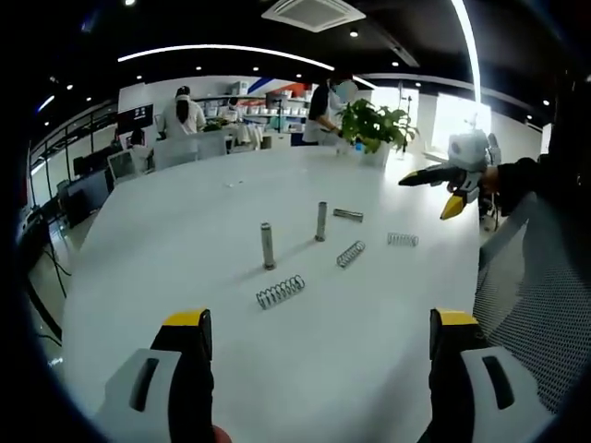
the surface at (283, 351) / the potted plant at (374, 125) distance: 32.5 in.
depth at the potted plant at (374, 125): 27.7 in.
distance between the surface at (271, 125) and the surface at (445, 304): 165.0 in.
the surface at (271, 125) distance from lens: 142.2 in.
